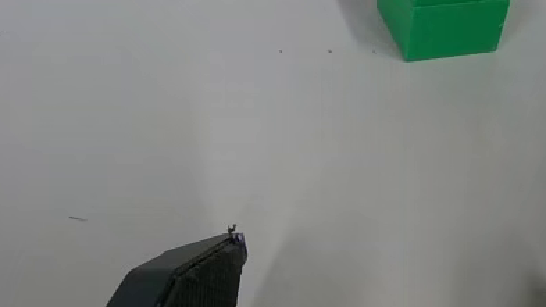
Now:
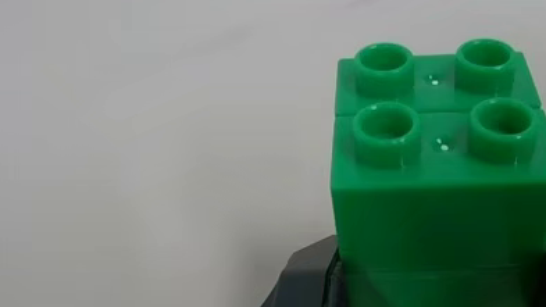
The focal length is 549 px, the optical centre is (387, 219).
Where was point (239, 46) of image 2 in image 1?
out of view
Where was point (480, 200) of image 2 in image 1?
moved
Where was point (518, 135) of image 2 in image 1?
moved
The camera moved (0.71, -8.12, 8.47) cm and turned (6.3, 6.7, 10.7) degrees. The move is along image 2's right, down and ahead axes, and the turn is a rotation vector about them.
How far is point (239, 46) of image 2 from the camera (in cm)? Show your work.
Same point in image 1: out of view, so can't triangulate
Depth ≈ 21.4 cm
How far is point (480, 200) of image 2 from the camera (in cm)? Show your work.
Same point in image 1: it moved, so can't triangulate
Depth ≈ 7.8 cm
